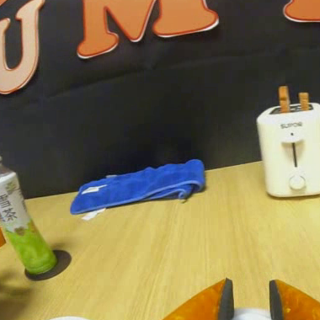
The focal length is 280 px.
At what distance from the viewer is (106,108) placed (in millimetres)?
712

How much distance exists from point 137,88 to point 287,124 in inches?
16.01

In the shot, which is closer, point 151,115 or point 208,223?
point 208,223

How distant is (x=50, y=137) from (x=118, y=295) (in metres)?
0.63

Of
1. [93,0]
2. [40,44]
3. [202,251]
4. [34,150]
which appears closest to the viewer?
[202,251]

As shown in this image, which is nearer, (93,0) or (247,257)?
(247,257)

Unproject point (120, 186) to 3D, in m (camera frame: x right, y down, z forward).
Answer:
(-0.105, 0.075, 0.686)

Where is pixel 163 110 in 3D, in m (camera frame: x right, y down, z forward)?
(0.004, -0.142, 0.683)

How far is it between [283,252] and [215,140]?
44.0cm

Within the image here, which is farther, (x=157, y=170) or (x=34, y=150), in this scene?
(x=34, y=150)

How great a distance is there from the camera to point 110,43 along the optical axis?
0.64 meters

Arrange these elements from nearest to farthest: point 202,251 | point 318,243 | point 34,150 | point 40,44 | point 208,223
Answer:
point 318,243 → point 202,251 → point 208,223 → point 40,44 → point 34,150

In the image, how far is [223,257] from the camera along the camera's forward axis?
323 millimetres

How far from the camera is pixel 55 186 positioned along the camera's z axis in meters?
0.85

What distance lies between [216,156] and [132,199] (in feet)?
0.84

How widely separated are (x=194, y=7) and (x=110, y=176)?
566 mm

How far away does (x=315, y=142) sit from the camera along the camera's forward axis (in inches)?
15.49

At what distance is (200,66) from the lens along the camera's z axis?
61.6 centimetres

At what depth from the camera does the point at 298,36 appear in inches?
20.82

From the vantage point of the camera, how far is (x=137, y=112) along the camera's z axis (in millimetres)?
699

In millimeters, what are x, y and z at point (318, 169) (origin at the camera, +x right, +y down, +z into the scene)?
(270, 19, 402)

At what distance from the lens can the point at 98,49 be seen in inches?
25.53

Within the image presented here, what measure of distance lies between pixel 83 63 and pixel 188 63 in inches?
11.31
